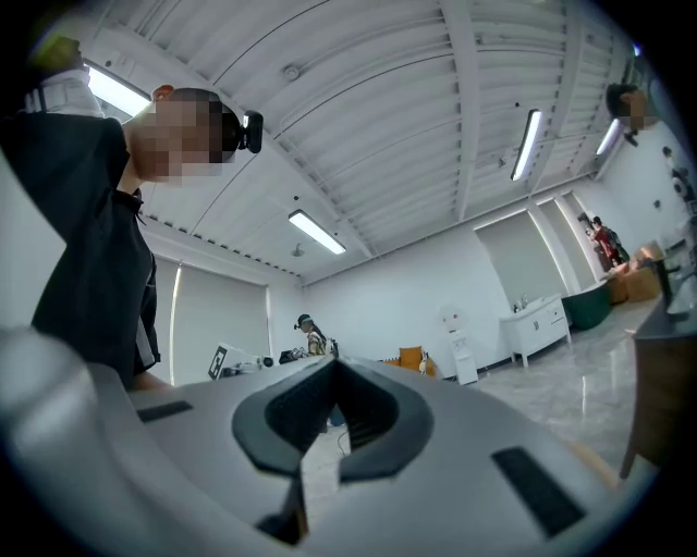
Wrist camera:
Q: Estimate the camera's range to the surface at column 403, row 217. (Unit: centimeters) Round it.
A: About 277cm from the camera.
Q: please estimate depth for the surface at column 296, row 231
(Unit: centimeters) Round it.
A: 260cm.
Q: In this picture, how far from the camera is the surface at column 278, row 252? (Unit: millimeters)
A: Estimated at 3061mm.
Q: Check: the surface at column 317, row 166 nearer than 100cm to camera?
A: No.
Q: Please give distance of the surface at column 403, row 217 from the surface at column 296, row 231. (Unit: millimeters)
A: Around 1895mm, point to point.
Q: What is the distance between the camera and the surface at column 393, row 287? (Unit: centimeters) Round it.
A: Its depth is about 330cm.
